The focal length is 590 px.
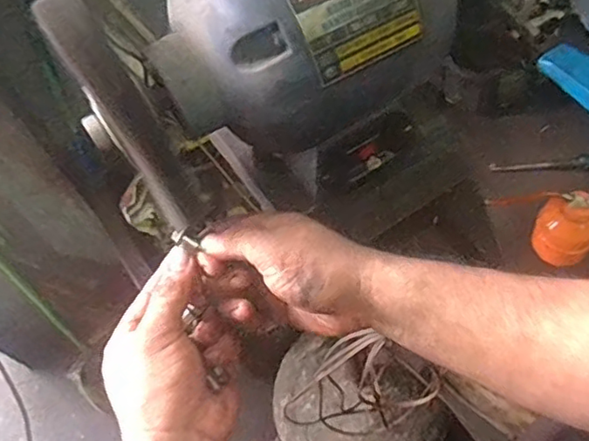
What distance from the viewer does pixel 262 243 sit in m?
0.361

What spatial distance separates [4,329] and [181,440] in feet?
4.264

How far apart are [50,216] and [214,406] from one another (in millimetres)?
1065

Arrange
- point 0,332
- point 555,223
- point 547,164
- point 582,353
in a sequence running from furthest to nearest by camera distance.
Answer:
1. point 0,332
2. point 547,164
3. point 555,223
4. point 582,353

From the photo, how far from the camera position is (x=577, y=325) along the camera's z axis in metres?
0.325

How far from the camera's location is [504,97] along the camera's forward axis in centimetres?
81.0

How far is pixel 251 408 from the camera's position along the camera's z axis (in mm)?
1433

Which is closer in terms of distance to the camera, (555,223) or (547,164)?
(555,223)

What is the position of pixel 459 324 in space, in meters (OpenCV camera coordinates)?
(0.100, 0.063, 0.345)

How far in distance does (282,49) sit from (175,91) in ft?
0.238

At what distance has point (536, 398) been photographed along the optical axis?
1.135ft

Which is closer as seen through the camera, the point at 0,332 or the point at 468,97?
the point at 468,97

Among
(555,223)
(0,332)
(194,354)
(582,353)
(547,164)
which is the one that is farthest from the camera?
(0,332)

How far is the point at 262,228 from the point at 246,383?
3.734ft

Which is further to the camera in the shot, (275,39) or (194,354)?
(194,354)

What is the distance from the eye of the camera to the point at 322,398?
4.052 ft

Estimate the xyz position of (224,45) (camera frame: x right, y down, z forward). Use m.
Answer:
(-0.037, -0.097, 0.335)

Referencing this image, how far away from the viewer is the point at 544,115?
0.802 meters

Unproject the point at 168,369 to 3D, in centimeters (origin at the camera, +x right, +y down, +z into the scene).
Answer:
(-7.1, 8.7, 35.6)

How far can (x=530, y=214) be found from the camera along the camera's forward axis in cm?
75.5

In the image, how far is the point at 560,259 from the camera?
27.38 inches

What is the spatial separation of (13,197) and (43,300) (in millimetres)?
255

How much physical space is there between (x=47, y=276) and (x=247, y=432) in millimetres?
571
